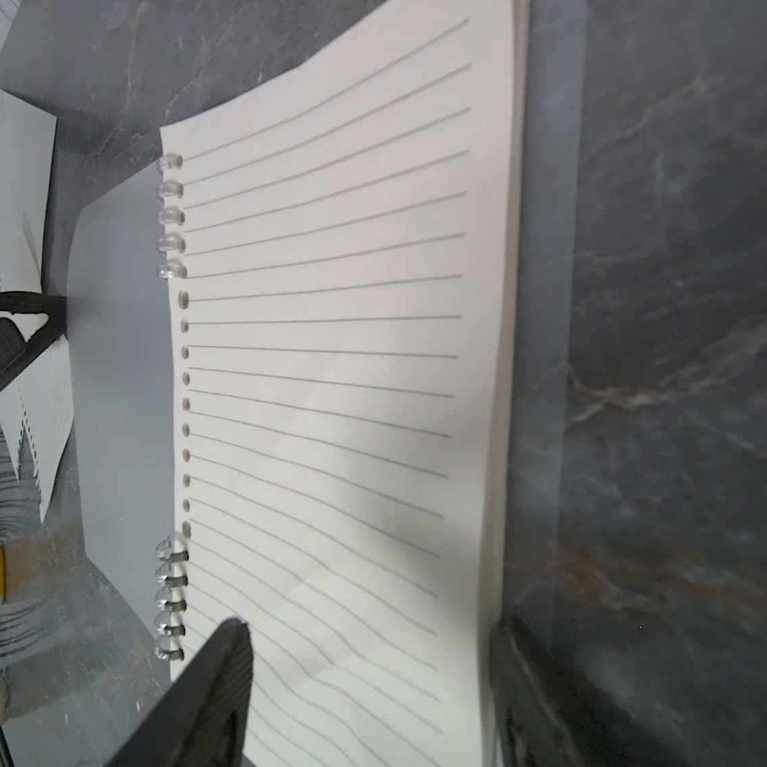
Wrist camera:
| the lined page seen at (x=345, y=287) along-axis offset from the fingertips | 5 cm |
